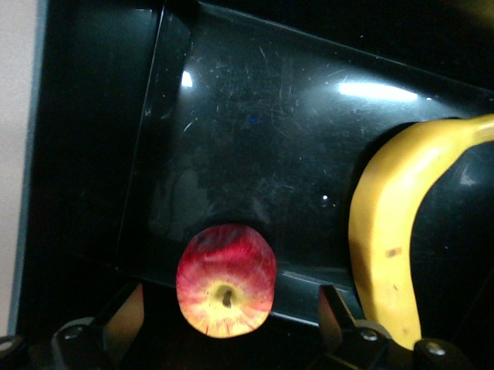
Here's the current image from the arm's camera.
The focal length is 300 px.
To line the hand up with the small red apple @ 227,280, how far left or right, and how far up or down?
left: 0.3 centimetres, then up: 0.6 centimetres

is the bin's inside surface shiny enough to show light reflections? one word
Yes

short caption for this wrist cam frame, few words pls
Fruit in a black bin

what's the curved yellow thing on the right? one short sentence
It's a banana.

